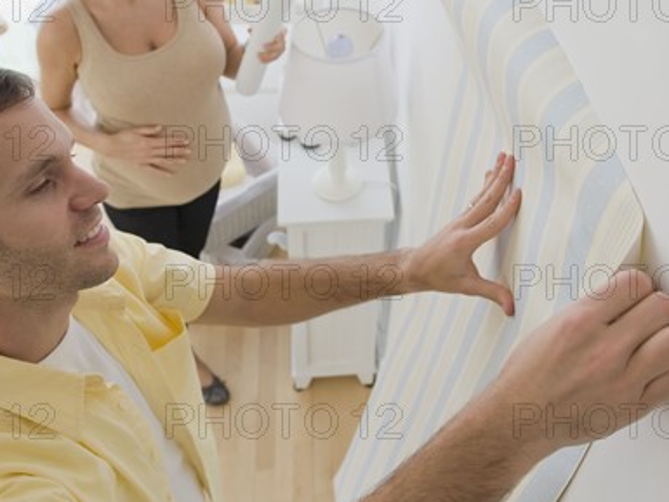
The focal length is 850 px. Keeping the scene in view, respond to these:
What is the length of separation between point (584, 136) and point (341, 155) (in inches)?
51.5

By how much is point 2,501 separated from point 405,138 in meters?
1.50

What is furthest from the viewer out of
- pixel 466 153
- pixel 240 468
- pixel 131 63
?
pixel 240 468

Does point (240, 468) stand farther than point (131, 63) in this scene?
Yes

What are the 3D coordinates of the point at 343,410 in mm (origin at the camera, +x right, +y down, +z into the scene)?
(26, 472, 2512)

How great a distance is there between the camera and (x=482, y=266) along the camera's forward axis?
1.23m

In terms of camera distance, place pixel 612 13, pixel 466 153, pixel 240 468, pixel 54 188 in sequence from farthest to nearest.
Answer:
1. pixel 240 468
2. pixel 466 153
3. pixel 54 188
4. pixel 612 13

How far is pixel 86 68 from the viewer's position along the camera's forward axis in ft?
6.15

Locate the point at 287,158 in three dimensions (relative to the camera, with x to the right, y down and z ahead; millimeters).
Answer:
(-127, -250, 2288)

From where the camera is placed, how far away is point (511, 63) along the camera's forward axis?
959 mm

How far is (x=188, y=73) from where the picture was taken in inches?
76.7

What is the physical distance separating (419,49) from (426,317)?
2.17 ft

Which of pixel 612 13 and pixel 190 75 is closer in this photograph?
pixel 612 13

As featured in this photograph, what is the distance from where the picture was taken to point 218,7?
2.05 m

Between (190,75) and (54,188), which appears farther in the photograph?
(190,75)

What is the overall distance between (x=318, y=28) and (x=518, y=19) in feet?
3.92

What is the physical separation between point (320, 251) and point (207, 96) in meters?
0.50

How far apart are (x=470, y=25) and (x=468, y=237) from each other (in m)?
0.27

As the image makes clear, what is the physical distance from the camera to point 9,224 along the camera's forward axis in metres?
1.01

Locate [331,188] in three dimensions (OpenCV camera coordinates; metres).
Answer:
(-0.01, -0.16, 2.18)

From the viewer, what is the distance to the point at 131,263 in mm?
1305

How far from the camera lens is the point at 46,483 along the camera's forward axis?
0.96 meters

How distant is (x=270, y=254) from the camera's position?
298 cm
